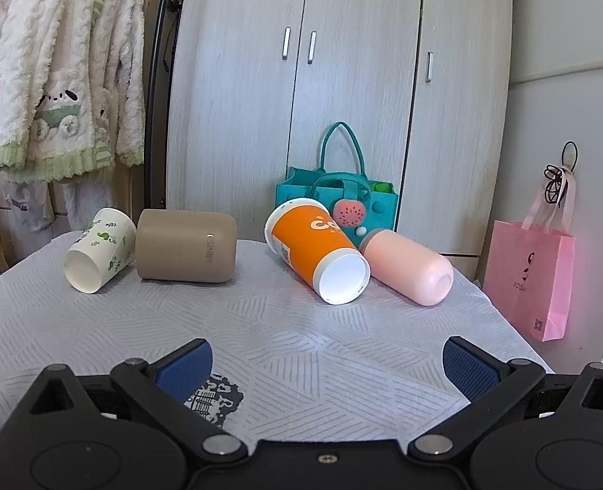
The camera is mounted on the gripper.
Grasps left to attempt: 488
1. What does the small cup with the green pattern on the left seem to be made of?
It seems to be made of paper.
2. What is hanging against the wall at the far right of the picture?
A pink bag
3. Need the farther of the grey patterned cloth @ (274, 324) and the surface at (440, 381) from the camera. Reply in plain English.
The farther one is the grey patterned cloth @ (274, 324).
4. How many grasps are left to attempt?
488 grasps
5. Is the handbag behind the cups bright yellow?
No, it's teal green.
